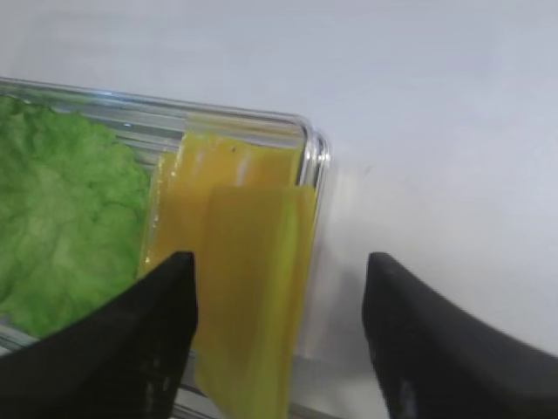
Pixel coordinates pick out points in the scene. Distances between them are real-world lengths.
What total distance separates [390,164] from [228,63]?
10.5cm

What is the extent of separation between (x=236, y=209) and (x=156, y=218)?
5.3 cm

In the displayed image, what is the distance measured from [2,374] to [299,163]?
0.371 feet

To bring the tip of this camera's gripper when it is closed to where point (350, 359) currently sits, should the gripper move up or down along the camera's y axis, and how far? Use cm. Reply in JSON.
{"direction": "down", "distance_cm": 5.4}

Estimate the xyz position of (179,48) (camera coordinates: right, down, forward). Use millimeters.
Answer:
(-59, -86, 248)

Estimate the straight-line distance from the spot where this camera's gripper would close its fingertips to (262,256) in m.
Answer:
0.04

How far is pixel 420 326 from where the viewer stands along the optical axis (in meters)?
0.09

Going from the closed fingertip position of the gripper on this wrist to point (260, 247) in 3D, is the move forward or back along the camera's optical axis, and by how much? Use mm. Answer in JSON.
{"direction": "forward", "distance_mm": 38}

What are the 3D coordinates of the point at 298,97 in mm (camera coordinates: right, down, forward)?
(9, -52, 223)

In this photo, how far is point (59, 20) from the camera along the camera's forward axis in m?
0.28

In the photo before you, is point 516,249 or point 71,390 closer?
point 71,390

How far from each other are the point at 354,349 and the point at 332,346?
11 mm

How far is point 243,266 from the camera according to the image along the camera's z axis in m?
0.17

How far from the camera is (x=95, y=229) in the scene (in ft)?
0.73

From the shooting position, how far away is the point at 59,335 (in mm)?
74

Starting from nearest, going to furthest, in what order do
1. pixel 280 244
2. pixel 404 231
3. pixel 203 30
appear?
pixel 280 244 < pixel 404 231 < pixel 203 30

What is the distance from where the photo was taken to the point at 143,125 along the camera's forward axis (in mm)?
230

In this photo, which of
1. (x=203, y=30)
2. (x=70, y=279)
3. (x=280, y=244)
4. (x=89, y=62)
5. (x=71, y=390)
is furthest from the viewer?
(x=89, y=62)

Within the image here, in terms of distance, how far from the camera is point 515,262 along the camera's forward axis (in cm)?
18.7

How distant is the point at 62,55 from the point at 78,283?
150 mm

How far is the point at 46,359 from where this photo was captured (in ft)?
0.21

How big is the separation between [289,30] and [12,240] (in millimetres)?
186

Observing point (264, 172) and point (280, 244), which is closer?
point (280, 244)

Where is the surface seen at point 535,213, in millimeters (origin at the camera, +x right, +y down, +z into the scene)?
(110, 7, 185)

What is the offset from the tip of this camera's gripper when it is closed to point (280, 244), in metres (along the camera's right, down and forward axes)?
(0.000, -0.008, 0.030)

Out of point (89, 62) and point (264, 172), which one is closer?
point (264, 172)

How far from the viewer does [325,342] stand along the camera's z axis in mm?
212
